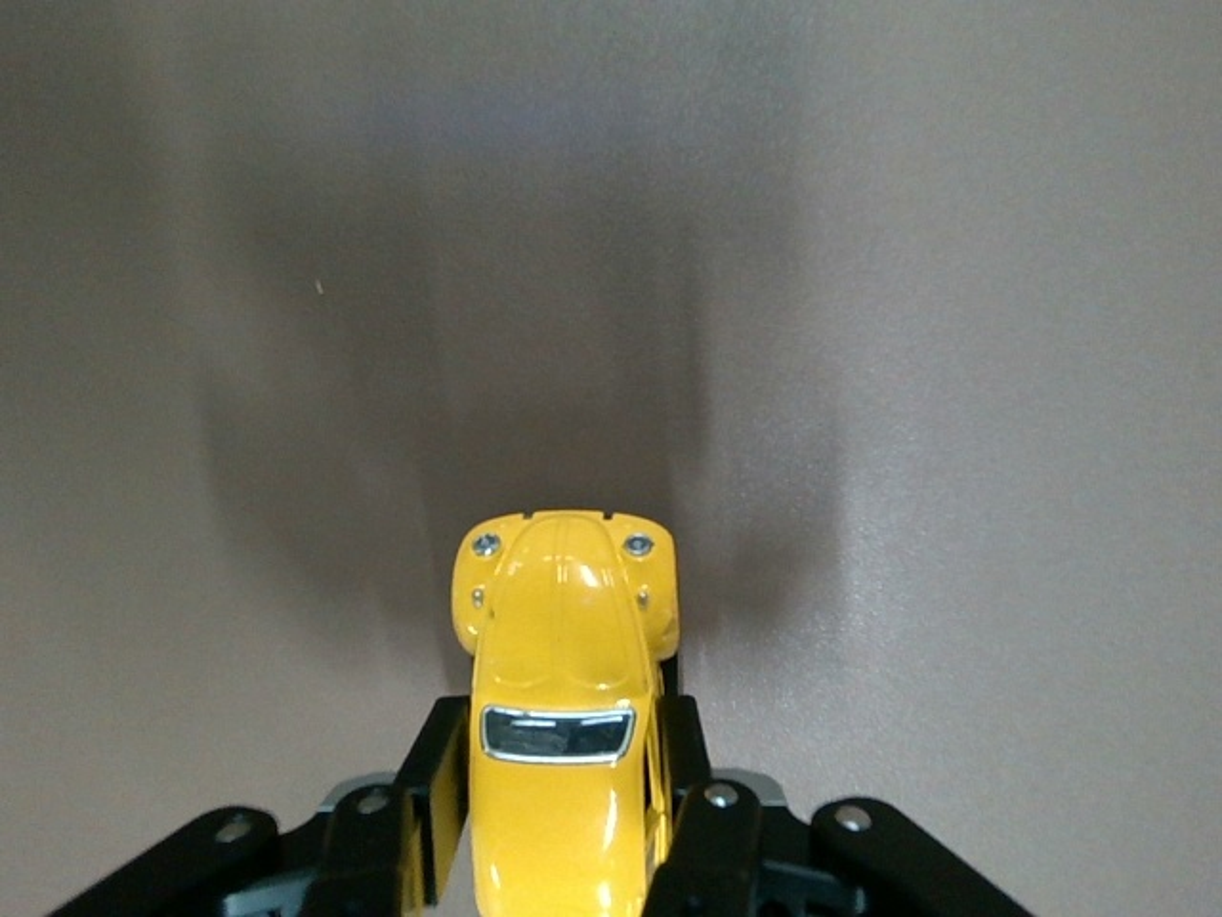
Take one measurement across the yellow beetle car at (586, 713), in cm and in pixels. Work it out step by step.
Actual size ≈ 3.2 cm
Endpoints: (472, 713), (653, 713)
Size in the image = 653 − 472 = 181 px
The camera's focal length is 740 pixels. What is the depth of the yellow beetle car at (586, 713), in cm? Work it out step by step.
Depth = focal length × actual size / size in the image = 740 × 3.2 / 181 = 13.1 cm
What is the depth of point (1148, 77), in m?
0.14
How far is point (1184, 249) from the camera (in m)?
0.14
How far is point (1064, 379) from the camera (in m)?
0.15
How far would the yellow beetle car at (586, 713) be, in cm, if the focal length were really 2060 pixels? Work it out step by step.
Depth = focal length × actual size / size in the image = 2060 × 3.2 / 181 = 36.4 cm
